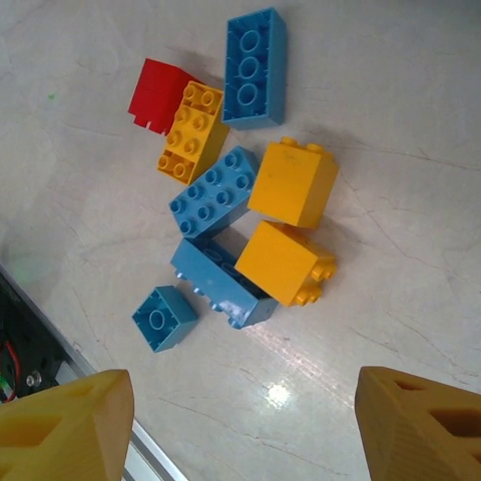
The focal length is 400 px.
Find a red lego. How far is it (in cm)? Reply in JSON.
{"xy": [162, 82], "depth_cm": 25.4}
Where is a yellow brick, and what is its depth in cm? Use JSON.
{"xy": [292, 190], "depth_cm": 20.5}
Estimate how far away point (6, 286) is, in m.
0.386
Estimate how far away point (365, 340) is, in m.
0.214
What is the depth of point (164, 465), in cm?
28.2
